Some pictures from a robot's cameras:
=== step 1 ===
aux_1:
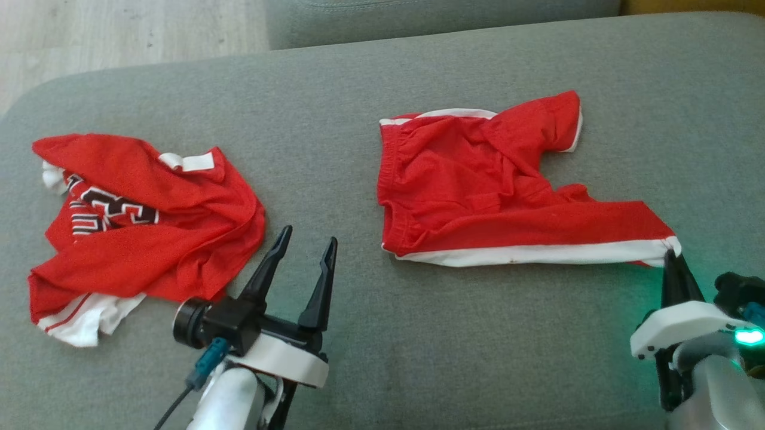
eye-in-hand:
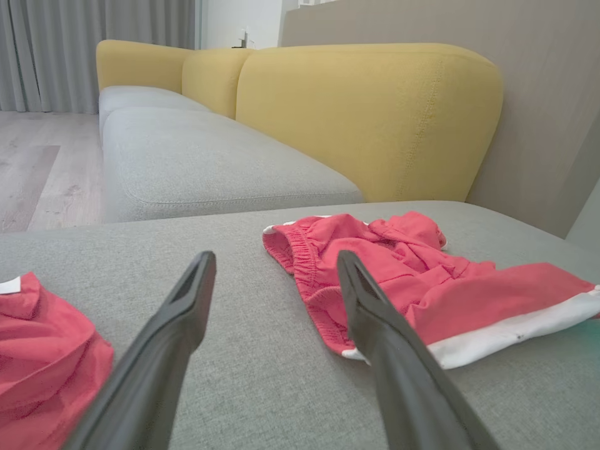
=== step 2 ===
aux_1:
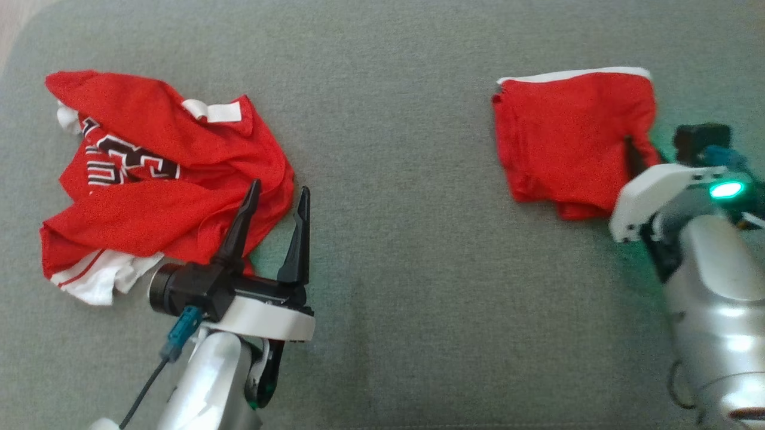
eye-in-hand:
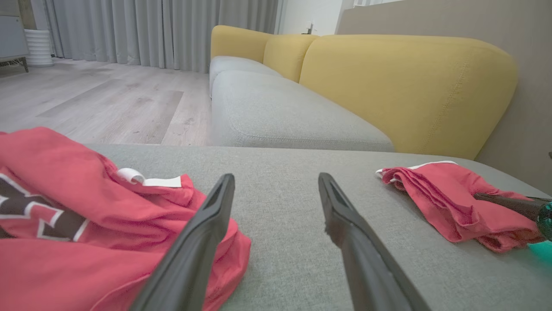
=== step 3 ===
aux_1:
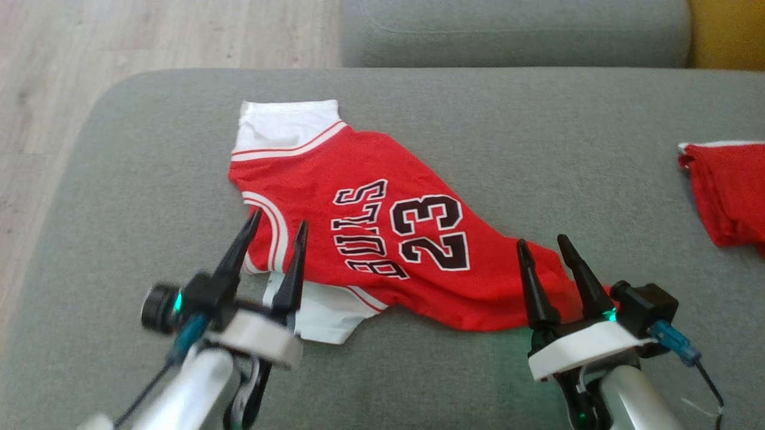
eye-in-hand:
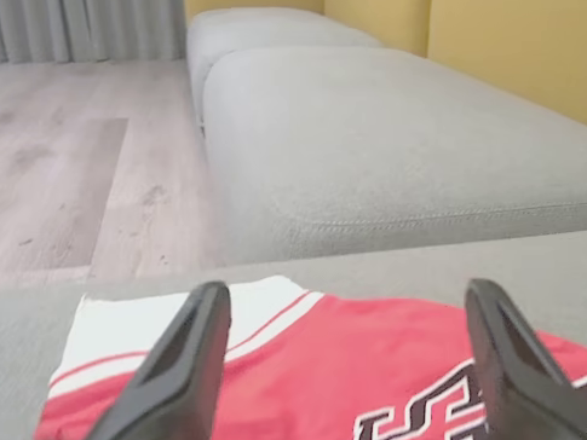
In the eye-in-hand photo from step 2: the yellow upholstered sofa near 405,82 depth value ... 0.72 meters
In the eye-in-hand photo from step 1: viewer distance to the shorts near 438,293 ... 0.23 meters
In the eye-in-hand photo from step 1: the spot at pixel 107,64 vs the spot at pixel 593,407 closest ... the spot at pixel 593,407
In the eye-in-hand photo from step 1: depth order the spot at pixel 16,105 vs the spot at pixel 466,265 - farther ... the spot at pixel 16,105
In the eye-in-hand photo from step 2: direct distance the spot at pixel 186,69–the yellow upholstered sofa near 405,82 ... 3.29 meters
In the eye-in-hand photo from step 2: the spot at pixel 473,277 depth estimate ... 0.19 meters
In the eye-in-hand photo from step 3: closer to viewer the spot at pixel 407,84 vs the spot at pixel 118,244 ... the spot at pixel 407,84
